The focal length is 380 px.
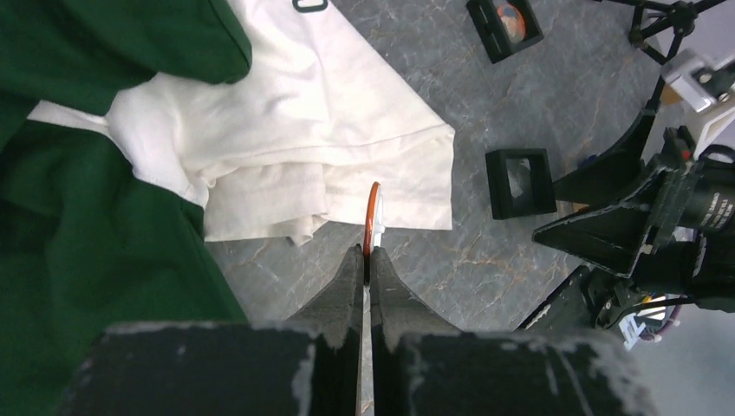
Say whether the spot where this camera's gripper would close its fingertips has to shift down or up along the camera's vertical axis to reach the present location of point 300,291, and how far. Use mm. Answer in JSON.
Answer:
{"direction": "down", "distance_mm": 45}

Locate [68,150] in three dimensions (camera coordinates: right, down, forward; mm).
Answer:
(-178, -34, 216)

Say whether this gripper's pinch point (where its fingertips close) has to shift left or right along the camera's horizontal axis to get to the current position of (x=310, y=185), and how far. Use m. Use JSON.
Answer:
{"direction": "left", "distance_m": 0.042}

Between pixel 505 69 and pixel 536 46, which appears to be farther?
pixel 536 46

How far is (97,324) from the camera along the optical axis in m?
0.213

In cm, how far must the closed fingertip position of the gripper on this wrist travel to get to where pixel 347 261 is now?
2.4

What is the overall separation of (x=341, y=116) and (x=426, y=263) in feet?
0.490

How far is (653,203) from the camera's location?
0.270 m

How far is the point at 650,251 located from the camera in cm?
30.8

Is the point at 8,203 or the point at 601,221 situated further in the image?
the point at 601,221

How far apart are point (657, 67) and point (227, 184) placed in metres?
0.629

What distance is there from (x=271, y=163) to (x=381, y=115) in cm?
12.2

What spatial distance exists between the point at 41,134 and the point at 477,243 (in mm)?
341

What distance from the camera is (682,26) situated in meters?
0.480

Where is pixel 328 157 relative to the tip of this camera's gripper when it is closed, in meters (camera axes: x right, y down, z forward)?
(-0.031, -0.056, 0.124)

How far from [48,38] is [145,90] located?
5.0 cm

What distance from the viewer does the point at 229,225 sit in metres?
0.249

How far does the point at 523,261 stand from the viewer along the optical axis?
395 millimetres

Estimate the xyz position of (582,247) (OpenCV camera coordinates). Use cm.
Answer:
(18.0, 3.3, 32.1)

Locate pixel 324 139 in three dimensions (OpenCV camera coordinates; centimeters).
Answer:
(-3.6, -5.1, 27.4)

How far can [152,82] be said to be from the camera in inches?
9.66

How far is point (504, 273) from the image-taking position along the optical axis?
0.382 metres

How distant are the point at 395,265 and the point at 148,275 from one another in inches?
7.32

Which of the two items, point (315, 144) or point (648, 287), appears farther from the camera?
point (648, 287)

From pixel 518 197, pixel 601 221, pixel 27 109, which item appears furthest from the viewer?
pixel 518 197

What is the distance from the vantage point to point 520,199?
396mm

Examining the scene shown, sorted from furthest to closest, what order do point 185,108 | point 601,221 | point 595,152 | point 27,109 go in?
1. point 595,152
2. point 601,221
3. point 185,108
4. point 27,109
